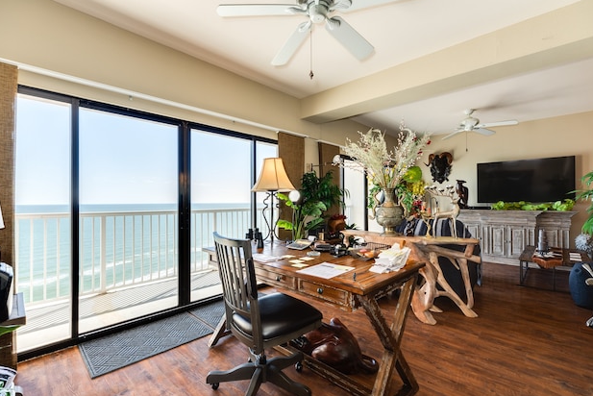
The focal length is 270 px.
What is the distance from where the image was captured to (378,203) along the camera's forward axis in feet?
8.18

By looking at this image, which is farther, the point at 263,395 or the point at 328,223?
the point at 328,223

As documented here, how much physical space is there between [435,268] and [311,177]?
2.07 meters

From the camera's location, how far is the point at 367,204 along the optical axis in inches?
221

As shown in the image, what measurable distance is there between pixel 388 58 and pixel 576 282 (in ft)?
10.4

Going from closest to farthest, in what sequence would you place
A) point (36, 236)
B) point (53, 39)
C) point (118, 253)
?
1. point (53, 39)
2. point (36, 236)
3. point (118, 253)

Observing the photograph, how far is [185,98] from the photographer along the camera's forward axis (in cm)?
284

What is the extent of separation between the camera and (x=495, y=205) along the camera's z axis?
16.9 ft

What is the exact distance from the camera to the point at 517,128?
5.20m

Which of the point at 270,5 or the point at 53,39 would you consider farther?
the point at 53,39

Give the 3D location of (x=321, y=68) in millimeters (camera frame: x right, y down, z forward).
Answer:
(291, -1513, 3189)

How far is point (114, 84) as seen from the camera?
7.83ft

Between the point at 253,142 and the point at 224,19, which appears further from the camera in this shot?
the point at 253,142

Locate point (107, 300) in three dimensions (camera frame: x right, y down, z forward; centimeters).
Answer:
(-223, 120, 321)

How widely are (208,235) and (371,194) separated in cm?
294

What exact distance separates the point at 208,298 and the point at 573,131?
6408mm

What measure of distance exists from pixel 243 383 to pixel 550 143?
616 cm

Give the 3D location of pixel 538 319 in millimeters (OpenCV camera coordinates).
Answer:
(2398, 1203, 2711)

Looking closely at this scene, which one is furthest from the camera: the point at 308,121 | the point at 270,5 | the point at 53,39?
the point at 308,121

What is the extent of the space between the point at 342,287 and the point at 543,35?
266 centimetres

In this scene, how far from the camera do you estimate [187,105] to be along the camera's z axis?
287 cm

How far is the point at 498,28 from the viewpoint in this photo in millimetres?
2410

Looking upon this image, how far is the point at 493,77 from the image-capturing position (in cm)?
273
